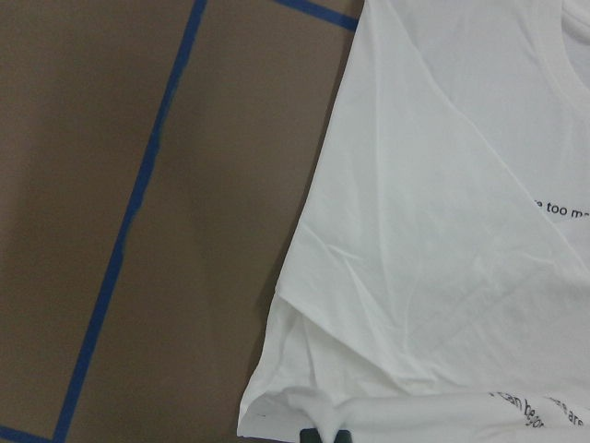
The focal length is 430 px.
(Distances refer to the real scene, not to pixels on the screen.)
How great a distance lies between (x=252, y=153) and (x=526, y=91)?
9.43 inches

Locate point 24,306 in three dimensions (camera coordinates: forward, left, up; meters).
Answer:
(0.338, 0.214, -0.065)

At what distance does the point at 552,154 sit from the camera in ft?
1.203

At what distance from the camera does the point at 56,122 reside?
338 millimetres

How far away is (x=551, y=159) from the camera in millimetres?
367

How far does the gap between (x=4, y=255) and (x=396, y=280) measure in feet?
1.035

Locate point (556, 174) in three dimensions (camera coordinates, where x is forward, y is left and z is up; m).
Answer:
(0.367, -0.224, 0.042)

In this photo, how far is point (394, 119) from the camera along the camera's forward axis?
0.357 m

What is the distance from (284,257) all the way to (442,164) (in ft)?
0.504

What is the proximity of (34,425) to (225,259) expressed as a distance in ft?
0.656

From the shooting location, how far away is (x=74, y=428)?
1.121 ft

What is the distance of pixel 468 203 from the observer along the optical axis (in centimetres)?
36.2

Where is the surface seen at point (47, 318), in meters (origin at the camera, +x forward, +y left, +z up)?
(0.339, 0.196, -0.075)

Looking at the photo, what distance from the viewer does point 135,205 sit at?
1.127 feet

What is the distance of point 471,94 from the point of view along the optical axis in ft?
1.186

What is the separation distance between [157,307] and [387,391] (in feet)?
0.659

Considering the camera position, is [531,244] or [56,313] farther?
[531,244]

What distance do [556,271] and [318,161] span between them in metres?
0.226

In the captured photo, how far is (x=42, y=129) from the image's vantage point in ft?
1.107

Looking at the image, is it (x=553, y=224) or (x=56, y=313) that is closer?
(x=56, y=313)
